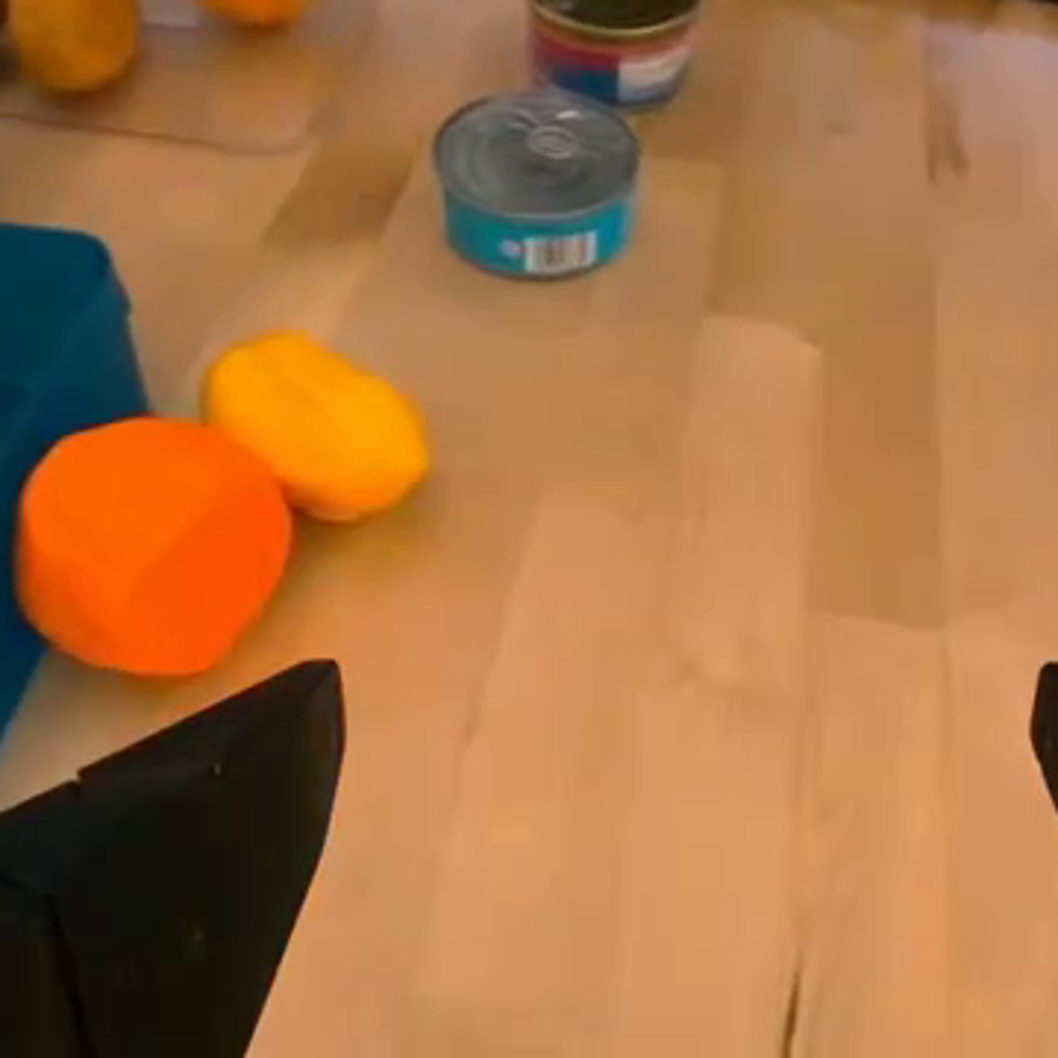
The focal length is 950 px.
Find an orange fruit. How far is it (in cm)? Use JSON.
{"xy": [157, 545], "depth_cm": 26.1}
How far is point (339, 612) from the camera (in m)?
0.304
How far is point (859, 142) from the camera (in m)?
0.477
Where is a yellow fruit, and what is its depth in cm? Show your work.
Pixel: (321, 427)
Endpoints: (238, 345), (401, 498)
Apparent span = sqrt((401 - 238)^2 + (498 - 345)^2) = 224 px
Physical span ≈ 7.5 cm
Depth = focal length * physical span / apparent span = 950 * 7.5 / 224 = 31.8 cm
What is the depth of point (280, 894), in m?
0.091
